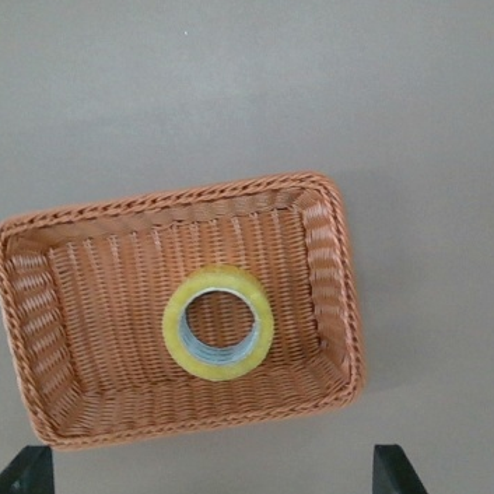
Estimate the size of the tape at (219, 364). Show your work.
True span ~ 11.3 cm
Edges: (199, 270), (235, 376)
Span in pixels = sqrt((235 - 199)**2 + (376 - 270)**2) = 112 px
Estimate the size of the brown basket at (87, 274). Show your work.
True span ~ 34.1 cm
Edges: (9, 337), (352, 285)
Span in pixels = sqrt((352 - 9)**2 + (337 - 285)**2) = 347 px
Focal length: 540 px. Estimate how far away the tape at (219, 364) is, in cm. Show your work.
Depth = focal length * true span / span in pixels = 540 * 11.3 / 112 = 54.5 cm
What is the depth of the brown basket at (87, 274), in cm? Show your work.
Depth = focal length * true span / span in pixels = 540 * 34.1 / 347 = 53.1 cm
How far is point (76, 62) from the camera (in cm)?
55.3
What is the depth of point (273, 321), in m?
0.538
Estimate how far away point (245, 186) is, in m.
0.519
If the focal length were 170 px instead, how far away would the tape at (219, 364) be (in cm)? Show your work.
Depth = focal length * true span / span in pixels = 170 * 11.3 / 112 = 17.2 cm
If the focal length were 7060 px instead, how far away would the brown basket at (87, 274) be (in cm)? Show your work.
Depth = focal length * true span / span in pixels = 7060 * 34.1 / 347 = 693.8 cm
